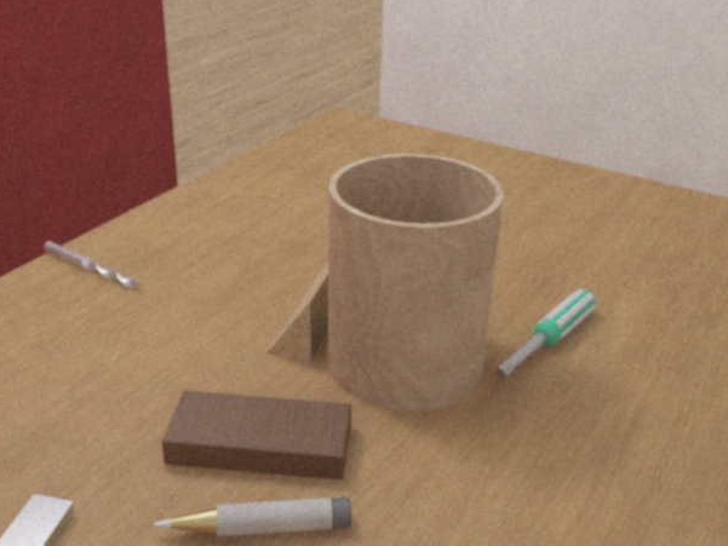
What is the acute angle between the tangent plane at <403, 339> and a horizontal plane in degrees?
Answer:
90
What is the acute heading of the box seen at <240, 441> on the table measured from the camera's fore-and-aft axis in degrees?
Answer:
86
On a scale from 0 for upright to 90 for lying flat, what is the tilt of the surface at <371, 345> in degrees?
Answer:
0
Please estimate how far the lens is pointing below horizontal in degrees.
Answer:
30
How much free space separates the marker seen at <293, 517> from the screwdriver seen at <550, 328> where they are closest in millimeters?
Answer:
155
